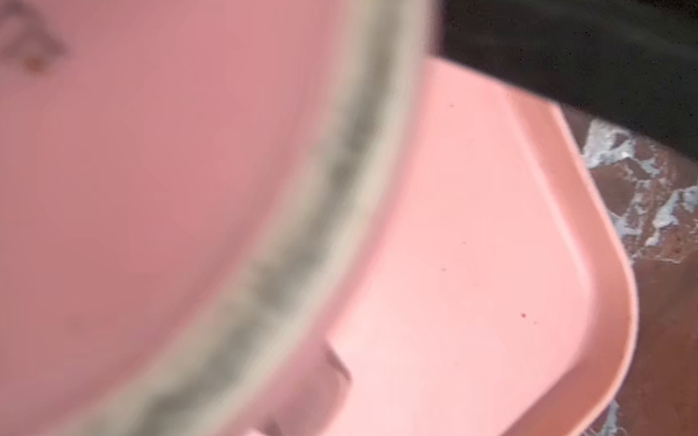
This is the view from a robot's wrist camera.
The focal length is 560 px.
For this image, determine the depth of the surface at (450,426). about 18.6 centimetres
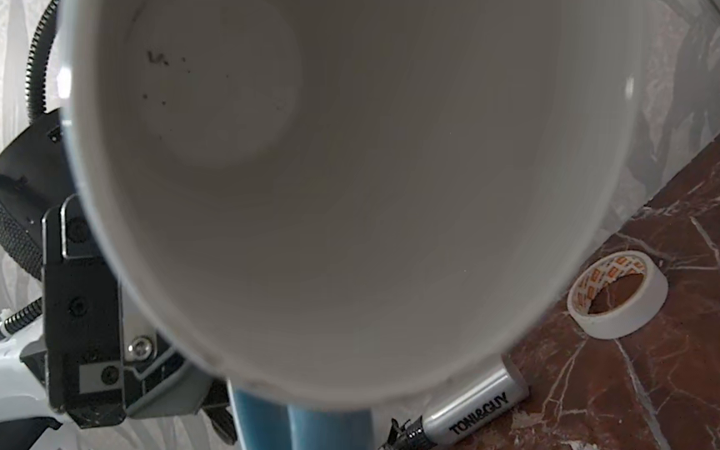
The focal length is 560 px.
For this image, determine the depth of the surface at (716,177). about 65.5 centimetres
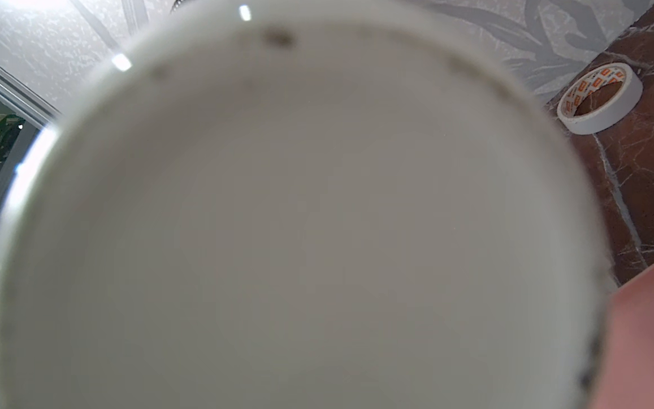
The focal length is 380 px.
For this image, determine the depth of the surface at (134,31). about 65.6 centimetres
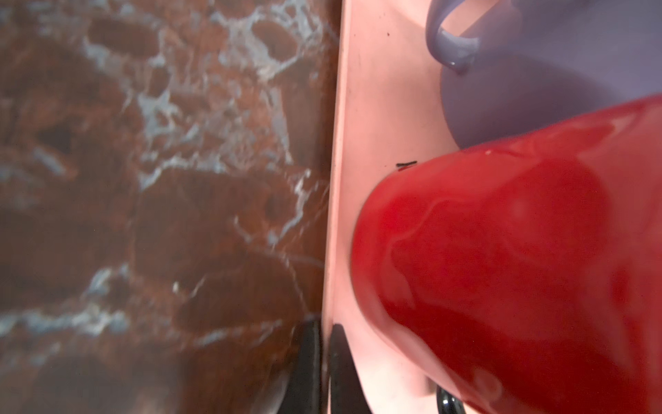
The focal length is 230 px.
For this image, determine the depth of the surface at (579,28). about 7.6 centimetres
